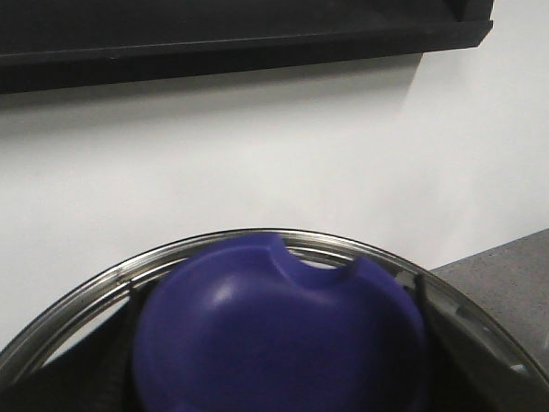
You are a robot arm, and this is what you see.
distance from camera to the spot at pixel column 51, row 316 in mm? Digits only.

154

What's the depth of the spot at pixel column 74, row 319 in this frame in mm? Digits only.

157

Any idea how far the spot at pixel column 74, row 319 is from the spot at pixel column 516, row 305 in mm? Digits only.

551

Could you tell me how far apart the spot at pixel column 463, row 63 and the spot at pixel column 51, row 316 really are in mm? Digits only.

481

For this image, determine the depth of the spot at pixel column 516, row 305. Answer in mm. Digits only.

562

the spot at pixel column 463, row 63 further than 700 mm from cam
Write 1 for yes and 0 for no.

0

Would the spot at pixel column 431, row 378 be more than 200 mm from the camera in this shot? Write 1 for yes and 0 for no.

0

